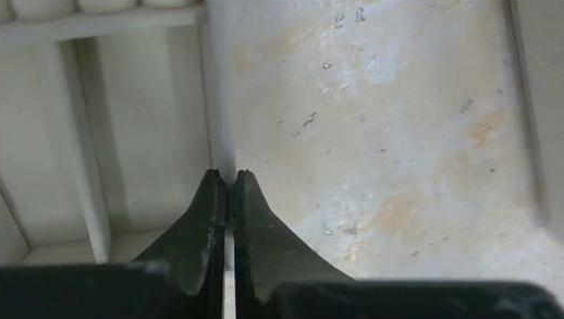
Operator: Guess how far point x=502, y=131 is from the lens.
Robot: Roughly 191 mm.
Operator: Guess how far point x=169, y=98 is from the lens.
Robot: Roughly 142 mm.
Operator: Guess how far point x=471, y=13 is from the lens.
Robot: Roughly 159 mm.
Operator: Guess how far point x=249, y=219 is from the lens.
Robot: Roughly 102 mm.
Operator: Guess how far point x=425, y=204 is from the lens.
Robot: Roughly 202 mm.
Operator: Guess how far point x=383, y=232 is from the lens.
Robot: Roughly 204 mm.
